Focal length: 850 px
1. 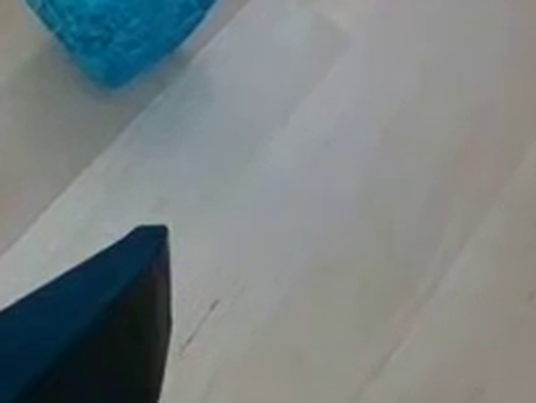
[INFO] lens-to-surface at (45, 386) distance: 2.8 inches
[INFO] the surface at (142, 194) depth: 13.6 inches
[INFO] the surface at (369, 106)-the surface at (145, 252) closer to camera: the surface at (145, 252)
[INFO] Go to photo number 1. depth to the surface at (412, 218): 14.2 inches
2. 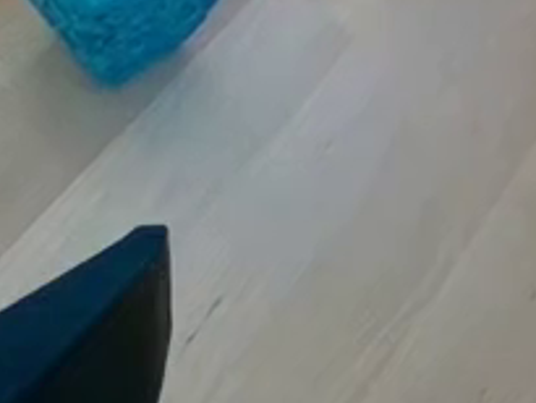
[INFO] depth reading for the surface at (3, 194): 13.3 inches
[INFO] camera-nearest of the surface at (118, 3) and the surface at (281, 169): the surface at (118, 3)
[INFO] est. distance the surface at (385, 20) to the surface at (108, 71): 5.2 inches
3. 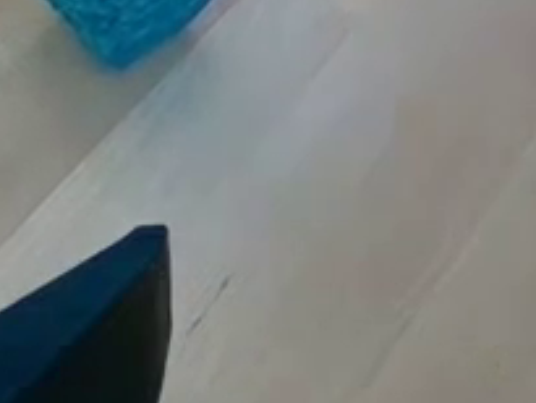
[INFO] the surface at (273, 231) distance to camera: 13.6 inches
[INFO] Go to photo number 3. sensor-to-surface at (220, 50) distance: 14.3 inches
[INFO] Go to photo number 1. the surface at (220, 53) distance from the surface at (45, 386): 12.2 inches
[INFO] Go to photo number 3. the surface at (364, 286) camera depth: 13.5 inches
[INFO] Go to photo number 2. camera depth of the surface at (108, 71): 13.3 inches
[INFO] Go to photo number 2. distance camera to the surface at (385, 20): 15.2 inches
